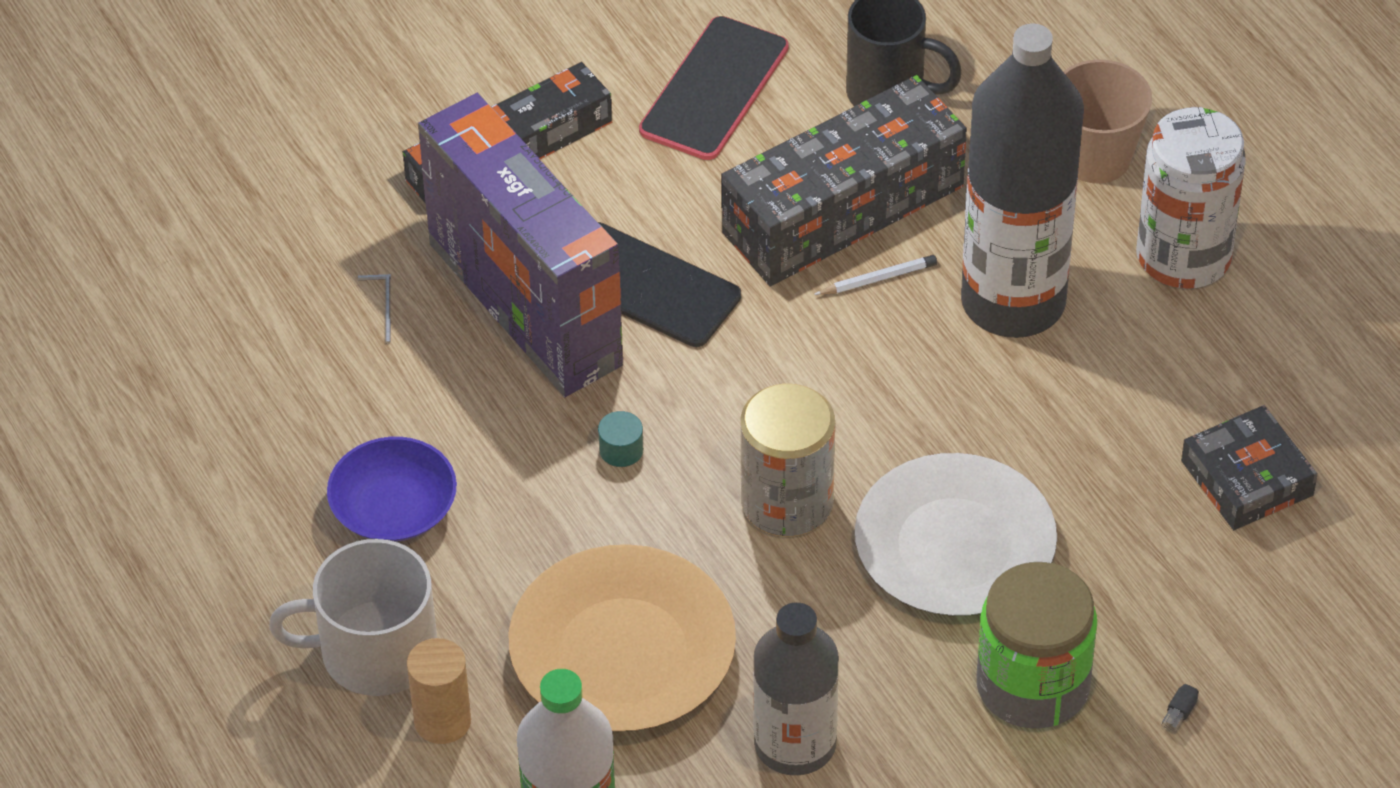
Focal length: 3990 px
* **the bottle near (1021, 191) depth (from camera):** 3.16 meters
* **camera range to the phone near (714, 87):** 3.47 meters
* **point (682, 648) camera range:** 3.10 meters
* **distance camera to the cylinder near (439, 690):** 3.00 meters
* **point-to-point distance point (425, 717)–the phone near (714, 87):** 0.71 meters
